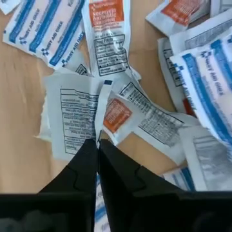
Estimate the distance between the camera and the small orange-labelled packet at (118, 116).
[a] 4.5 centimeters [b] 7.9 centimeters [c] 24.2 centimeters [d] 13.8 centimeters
d
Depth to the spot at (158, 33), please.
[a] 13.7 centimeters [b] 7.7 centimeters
a
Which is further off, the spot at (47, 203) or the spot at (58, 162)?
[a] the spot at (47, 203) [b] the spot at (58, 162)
b
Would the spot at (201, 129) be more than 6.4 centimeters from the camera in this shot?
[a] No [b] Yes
b
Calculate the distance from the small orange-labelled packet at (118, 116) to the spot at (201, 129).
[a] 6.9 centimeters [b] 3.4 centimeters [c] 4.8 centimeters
c
